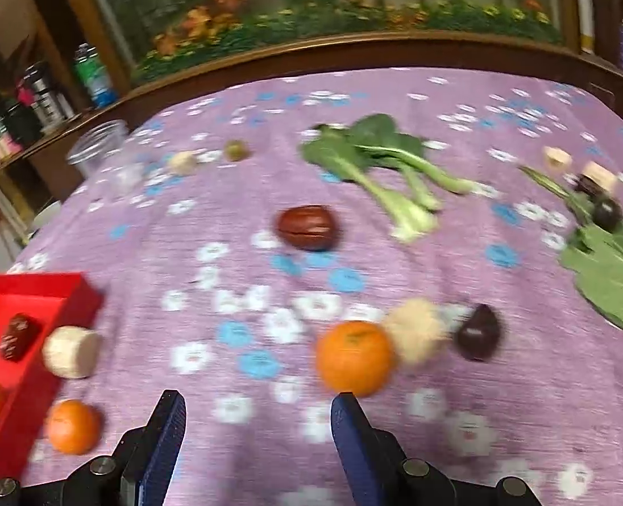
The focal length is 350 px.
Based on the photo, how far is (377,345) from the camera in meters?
0.150

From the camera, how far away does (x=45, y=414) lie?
16.8 cm

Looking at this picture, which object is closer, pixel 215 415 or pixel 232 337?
pixel 215 415

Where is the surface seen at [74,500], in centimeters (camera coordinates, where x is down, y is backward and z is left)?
(5.2, -4.7, 4.9)

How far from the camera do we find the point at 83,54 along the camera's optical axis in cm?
104.4

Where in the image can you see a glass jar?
[103,155]

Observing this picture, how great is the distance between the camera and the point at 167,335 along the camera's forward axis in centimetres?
20.7

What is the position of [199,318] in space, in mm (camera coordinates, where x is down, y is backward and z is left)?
(41, -214, 72)

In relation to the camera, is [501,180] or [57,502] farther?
[501,180]

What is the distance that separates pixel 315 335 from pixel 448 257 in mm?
101

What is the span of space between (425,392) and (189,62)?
4.603ft

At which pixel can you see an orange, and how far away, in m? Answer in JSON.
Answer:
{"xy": [353, 356], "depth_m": 0.148}

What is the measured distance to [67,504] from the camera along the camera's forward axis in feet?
0.149

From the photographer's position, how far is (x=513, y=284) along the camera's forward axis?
0.628 feet

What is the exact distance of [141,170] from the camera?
0.429 m

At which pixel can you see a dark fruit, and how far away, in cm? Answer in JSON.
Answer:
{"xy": [478, 331], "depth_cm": 15.5}

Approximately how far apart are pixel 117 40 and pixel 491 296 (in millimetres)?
1587

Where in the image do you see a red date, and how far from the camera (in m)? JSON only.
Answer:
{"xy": [307, 227], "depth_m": 0.228}

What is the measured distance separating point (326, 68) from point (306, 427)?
1.223 m

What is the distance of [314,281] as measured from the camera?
0.721 ft

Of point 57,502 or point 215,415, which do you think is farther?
point 215,415
